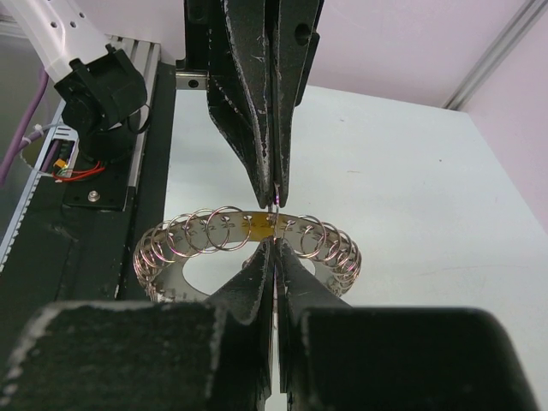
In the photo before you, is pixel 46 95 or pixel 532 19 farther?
pixel 532 19

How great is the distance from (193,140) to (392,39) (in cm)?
47.5

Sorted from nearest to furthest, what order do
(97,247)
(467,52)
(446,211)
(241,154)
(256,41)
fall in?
(256,41) → (241,154) → (97,247) → (446,211) → (467,52)

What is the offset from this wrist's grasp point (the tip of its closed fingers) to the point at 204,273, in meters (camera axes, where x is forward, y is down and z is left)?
(0.266, 0.065, 0.090)

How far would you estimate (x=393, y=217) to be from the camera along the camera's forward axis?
0.553 m

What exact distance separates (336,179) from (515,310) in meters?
0.337

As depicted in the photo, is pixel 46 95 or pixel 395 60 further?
pixel 395 60

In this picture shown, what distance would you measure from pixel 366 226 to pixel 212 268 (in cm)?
24.9

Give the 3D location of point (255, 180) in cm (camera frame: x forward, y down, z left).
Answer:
(17.1, -1.4, 1.1)

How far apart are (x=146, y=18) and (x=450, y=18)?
0.599m

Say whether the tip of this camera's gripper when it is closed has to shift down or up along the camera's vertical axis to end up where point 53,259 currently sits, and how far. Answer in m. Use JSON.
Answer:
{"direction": "down", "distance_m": 0.042}

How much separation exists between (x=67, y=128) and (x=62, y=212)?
0.151 m

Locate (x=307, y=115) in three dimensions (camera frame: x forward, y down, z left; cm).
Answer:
(65.6, -18.1, -5.9)

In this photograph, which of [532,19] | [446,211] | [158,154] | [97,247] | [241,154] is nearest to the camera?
[241,154]

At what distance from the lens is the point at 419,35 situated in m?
0.697

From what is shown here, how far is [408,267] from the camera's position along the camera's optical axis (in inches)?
19.70

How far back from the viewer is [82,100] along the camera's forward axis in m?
0.366

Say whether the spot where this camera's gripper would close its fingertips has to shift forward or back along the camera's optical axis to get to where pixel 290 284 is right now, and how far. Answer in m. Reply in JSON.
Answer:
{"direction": "back", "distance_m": 0.057}

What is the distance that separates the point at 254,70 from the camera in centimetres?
15.6

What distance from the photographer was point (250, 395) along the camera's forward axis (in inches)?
2.52

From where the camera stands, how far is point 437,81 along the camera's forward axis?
79.6cm

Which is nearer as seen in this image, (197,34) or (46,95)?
(197,34)

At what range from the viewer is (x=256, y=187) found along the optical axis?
0.173m

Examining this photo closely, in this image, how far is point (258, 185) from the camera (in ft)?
0.560

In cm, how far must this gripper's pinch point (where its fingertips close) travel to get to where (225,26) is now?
10.3

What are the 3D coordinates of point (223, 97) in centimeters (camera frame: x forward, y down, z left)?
(18.8, -6.2, 3.1)

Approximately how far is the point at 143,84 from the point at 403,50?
569 millimetres
